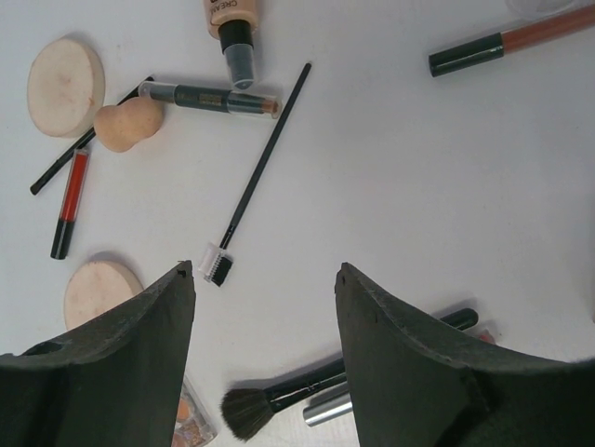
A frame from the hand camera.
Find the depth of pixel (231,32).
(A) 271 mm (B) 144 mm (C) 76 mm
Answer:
(A) 271 mm
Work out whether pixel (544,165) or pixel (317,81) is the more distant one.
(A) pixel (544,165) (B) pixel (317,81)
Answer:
(B) pixel (317,81)
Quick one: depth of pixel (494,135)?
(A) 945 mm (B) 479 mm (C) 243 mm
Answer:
(C) 243 mm
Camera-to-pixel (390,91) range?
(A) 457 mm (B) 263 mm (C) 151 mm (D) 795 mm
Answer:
(B) 263 mm
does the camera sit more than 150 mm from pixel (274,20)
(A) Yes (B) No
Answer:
(A) Yes
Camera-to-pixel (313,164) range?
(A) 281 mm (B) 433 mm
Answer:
(A) 281 mm
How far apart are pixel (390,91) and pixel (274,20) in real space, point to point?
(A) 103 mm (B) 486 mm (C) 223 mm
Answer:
(A) 103 mm
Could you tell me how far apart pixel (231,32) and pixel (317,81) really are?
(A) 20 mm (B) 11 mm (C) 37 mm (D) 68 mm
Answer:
(D) 68 mm
